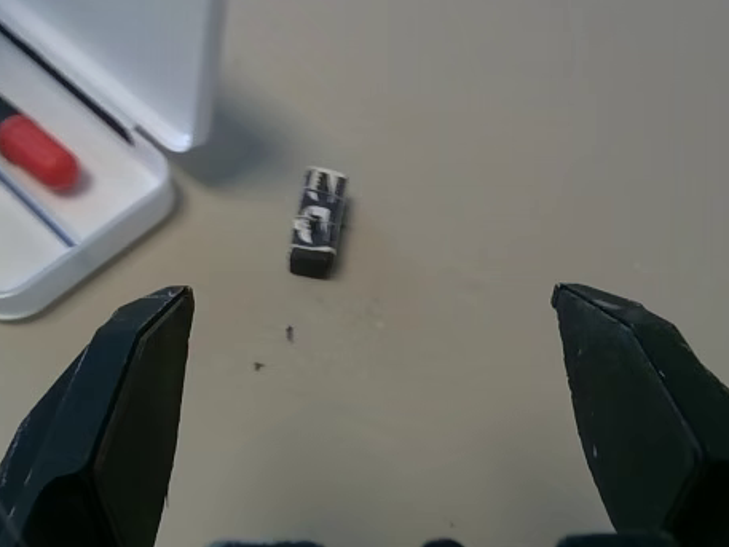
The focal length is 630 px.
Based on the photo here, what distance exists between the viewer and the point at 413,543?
19.3cm

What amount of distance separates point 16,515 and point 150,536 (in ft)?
0.099

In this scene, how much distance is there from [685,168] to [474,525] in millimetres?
198

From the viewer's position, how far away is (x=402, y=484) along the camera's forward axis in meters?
0.202

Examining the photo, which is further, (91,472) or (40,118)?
(40,118)

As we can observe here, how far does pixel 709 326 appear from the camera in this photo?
0.254 meters

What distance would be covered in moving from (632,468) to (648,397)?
11mm

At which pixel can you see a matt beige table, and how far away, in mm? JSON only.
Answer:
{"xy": [544, 82], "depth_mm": 316}

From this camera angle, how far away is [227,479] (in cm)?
19.4

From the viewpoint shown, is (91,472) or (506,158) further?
(506,158)

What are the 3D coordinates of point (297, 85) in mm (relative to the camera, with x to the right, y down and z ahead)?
(-31, -87, 291)

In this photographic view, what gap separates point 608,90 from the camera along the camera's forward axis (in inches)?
12.58

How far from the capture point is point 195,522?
7.29 inches

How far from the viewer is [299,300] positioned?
232 millimetres

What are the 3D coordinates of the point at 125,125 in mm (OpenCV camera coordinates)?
(-94, -58, 240)

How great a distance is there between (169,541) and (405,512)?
72 mm

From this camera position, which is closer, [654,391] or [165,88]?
[654,391]

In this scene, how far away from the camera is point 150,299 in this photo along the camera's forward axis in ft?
0.357
